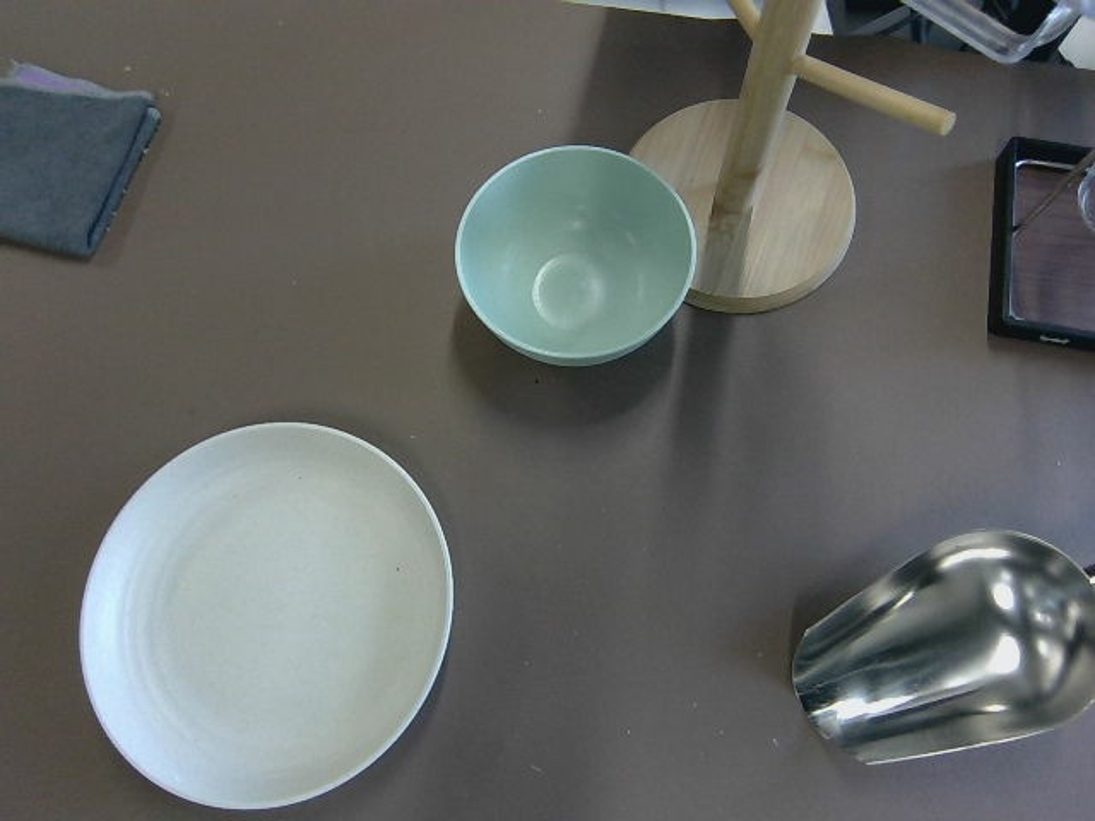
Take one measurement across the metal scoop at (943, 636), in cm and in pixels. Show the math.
Actual size ~ 9.5 cm
Opposite edges: (927, 552), (966, 748)
Size in pixels = sqrt((966 - 927)**2 + (748 - 552)**2) = 200 px
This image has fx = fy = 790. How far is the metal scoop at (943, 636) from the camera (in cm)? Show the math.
Distance from the camera = focal length * actual size / size in pixels = 790 * 9.5 / 200 = 37.5 cm
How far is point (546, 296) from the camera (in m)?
0.485
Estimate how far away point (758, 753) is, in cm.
40.8
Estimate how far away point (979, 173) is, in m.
0.508
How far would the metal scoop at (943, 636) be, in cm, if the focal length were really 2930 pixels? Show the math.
Distance from the camera = focal length * actual size / size in pixels = 2930 * 9.5 / 200 = 139.2 cm
